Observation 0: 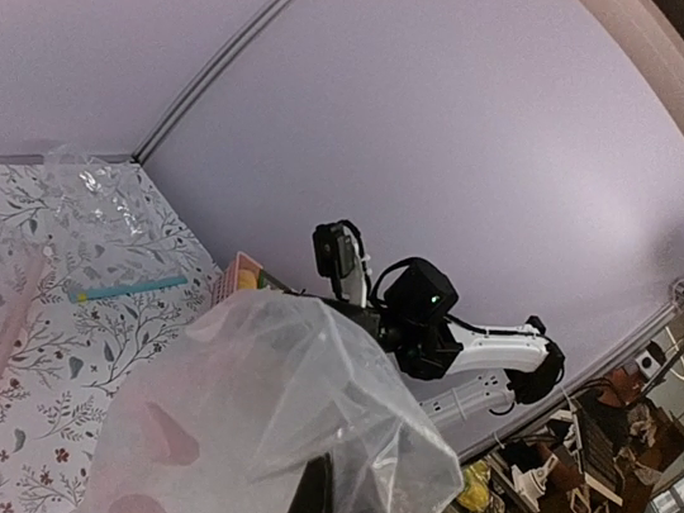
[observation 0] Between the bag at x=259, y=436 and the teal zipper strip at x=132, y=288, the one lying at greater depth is the teal zipper strip.
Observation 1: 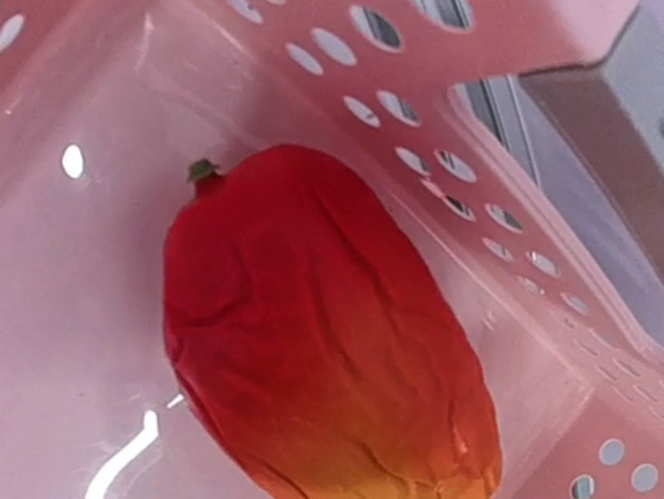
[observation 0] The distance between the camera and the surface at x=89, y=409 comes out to 42.3 cm.
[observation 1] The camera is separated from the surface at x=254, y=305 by 9.2 cm.
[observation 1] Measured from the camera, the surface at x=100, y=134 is 10.5 cm away.
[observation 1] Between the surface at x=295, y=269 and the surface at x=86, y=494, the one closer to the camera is the surface at x=295, y=269.
